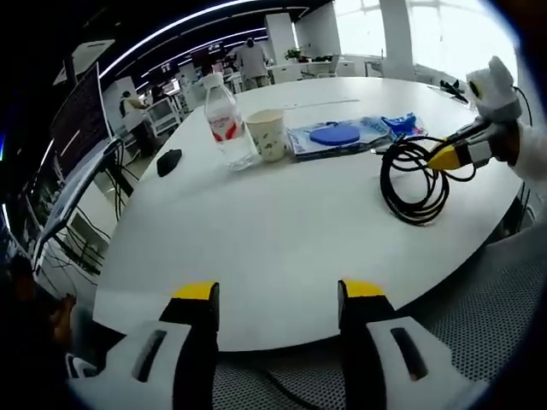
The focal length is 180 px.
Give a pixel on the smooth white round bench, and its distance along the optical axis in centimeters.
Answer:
[282,222], 22.0 centimeters

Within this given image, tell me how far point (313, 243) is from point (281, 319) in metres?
0.088

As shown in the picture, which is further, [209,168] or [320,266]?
[209,168]

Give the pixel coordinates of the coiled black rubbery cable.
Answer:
[414, 181]

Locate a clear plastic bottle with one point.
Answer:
(225,129)

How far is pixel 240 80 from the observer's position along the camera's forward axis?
2.578 metres

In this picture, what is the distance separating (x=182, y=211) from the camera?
270 millimetres

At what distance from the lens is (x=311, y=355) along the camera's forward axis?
0.375ft

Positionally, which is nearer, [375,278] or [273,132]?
[375,278]

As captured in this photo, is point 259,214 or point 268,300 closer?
point 268,300

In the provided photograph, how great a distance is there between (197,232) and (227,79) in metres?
3.349

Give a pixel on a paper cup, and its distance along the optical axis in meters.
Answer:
(267, 134), 0.270 meters

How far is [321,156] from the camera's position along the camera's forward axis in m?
0.298

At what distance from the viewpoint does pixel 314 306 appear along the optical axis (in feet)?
0.476

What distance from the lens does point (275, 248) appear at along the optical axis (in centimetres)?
19.7

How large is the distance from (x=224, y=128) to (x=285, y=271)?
22.0cm

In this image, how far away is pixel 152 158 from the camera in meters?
2.492

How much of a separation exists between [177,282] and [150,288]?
0.051m

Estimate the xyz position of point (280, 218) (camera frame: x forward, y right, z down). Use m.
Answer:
(0.225, 0.002, 0.018)

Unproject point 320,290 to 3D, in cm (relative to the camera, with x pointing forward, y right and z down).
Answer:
(15.4, 4.0, 8.3)

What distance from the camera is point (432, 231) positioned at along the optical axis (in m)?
0.161
